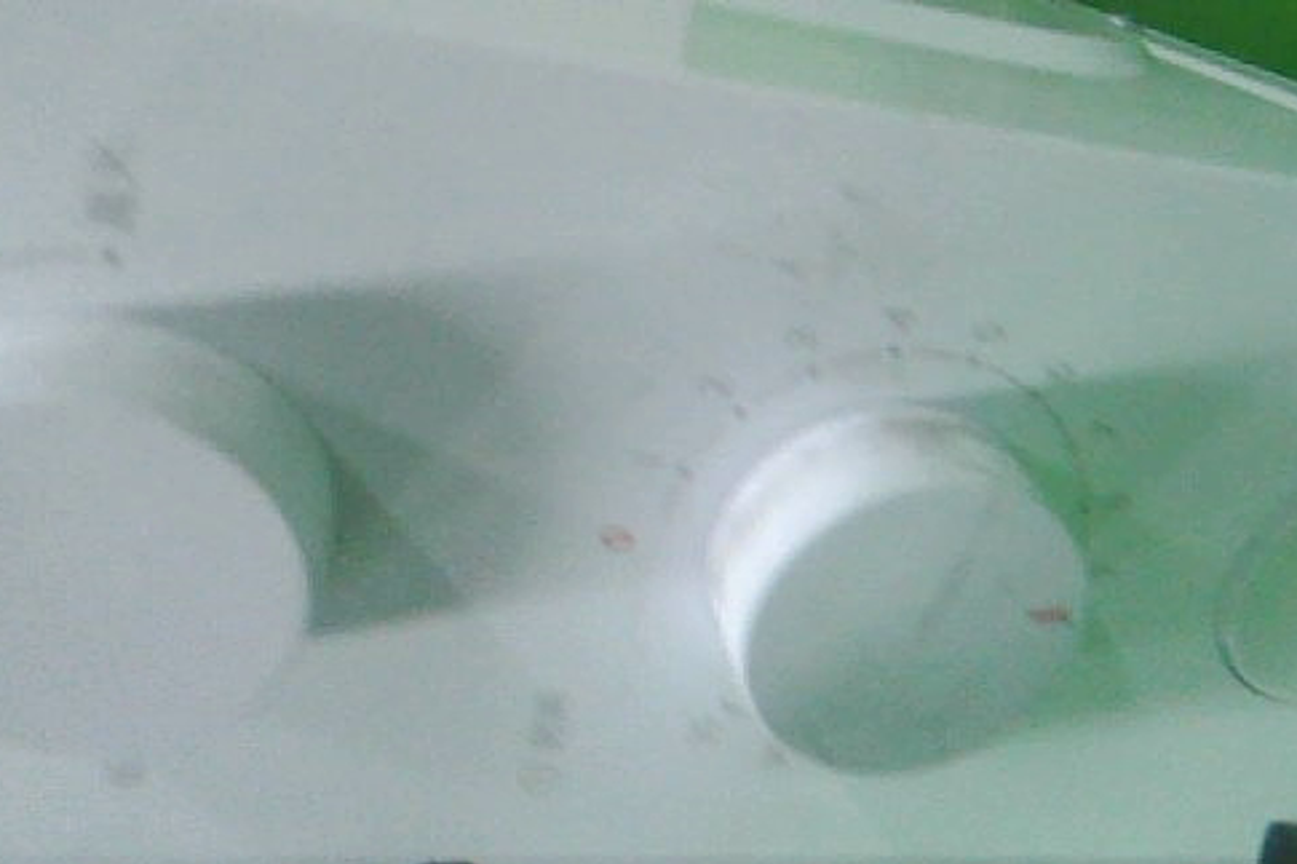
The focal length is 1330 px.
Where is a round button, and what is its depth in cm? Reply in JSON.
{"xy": [156, 488], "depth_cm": 10.9}
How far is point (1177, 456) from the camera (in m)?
0.14
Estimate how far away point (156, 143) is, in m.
0.11
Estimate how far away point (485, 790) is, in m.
0.15
